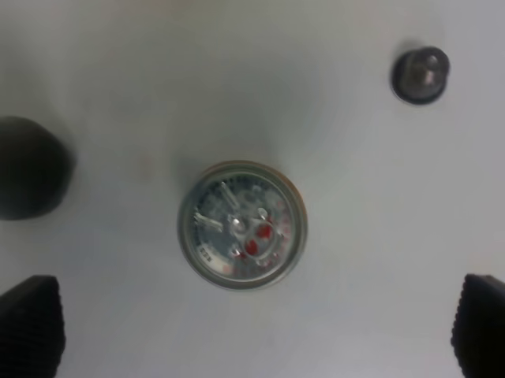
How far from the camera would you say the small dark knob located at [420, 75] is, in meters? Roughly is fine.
0.30 meters from the camera.
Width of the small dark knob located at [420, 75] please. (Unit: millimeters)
Best guess: 34 millimeters.
